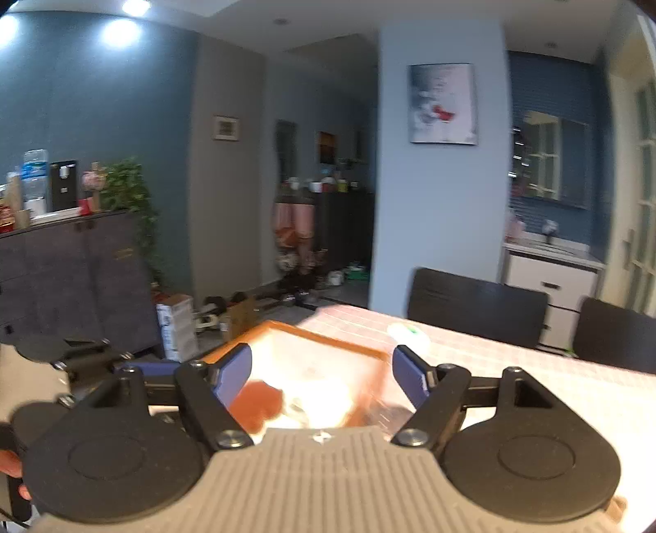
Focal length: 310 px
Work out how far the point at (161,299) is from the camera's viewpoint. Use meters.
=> Approx. 1.762 meters.
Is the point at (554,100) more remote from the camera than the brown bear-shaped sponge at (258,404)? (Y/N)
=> Y.
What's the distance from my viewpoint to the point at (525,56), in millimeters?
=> Approx. 1638 millimeters.
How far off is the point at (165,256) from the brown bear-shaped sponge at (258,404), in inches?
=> Approx. 77.5 inches.
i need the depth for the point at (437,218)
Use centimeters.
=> Approx. 194.3 centimeters.
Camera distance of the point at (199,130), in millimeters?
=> Approx. 2015 millimeters.
